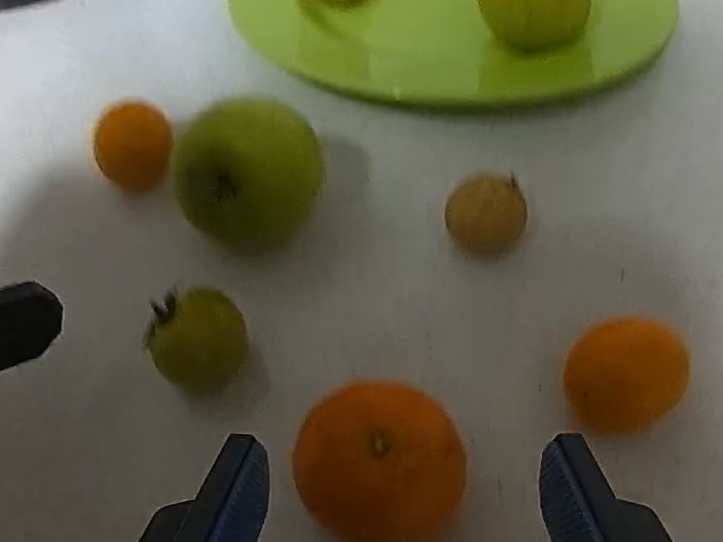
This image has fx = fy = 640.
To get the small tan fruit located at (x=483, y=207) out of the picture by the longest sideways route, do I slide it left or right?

left

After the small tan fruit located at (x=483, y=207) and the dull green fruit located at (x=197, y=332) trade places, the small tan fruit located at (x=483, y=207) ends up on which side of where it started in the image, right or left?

left

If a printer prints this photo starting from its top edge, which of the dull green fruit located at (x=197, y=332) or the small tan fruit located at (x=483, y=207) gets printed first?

the small tan fruit

